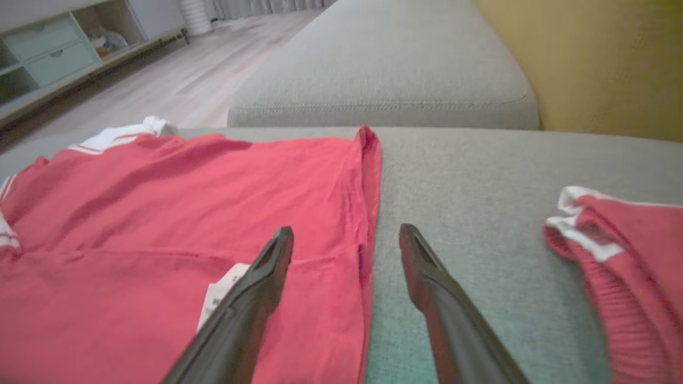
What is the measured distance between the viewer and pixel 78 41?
159.9 centimetres

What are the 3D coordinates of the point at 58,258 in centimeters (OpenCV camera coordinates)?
(-20.1, 3.2, 17.7)

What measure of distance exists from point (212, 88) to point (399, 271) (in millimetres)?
1778

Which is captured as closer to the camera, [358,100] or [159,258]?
[159,258]

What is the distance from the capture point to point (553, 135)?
269mm

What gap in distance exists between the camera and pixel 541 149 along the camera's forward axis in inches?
9.44

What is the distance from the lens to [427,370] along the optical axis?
11.8cm

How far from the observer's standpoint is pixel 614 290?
10.2 centimetres

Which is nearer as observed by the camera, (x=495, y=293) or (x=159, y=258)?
(x=495, y=293)

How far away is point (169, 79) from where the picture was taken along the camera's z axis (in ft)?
5.891

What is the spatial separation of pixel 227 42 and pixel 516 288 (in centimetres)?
294.0

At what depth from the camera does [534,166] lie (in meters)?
0.215

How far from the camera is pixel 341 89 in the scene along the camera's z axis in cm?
43.7

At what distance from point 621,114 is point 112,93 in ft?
8.312

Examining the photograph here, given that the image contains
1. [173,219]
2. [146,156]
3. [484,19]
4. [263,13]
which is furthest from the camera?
[263,13]

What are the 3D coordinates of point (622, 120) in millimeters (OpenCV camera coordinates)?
(355, -117, 314)

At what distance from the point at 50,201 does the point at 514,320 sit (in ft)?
1.255

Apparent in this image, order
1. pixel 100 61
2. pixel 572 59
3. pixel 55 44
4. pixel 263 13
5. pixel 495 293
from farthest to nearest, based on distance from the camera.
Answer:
pixel 263 13, pixel 100 61, pixel 55 44, pixel 572 59, pixel 495 293

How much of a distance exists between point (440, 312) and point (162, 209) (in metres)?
0.218

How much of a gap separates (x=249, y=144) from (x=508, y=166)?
241mm

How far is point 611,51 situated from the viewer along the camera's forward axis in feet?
0.965

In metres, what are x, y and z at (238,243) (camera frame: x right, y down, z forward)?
(-0.068, 0.020, 0.173)

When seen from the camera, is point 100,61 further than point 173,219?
Yes
